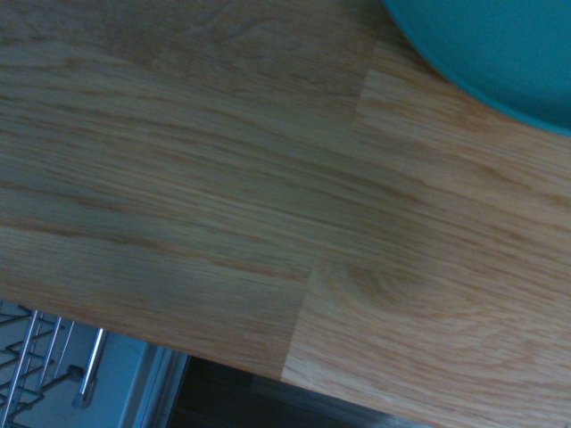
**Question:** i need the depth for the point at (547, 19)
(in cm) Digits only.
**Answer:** 22.7

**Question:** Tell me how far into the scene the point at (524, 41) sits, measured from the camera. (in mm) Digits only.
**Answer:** 225

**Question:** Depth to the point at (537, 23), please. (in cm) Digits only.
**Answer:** 22.6

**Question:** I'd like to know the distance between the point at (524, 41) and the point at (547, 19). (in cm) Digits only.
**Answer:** 1.4

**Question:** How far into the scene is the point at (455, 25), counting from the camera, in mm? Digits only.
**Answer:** 224

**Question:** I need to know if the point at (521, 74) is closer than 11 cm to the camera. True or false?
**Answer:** false

